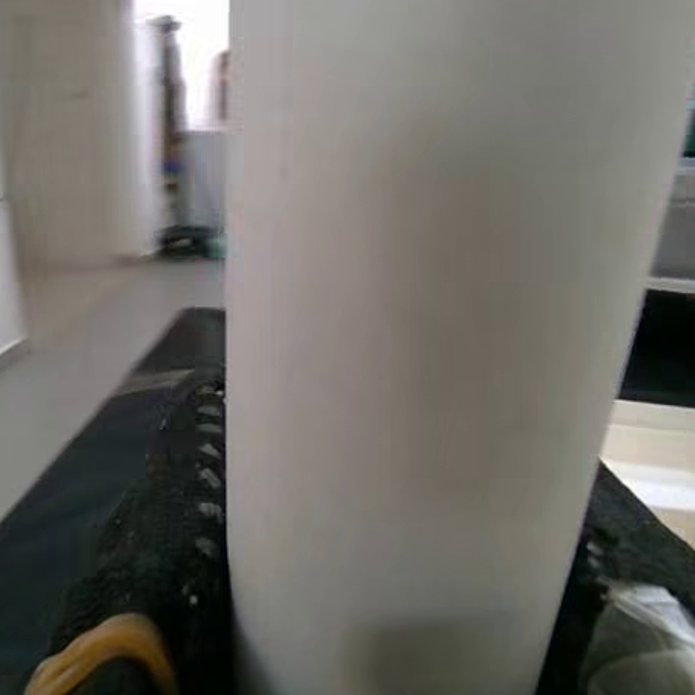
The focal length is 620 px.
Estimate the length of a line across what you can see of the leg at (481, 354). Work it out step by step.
Physical size ~ 3.6 cm
Endpoints: (227, 349), (626, 358)
Size in pixels = sqrt((626 - 227)**2 + (358 - 349)**2) = 399 px
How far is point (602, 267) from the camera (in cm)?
5.3
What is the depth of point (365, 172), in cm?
5.0
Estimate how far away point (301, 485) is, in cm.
5.3
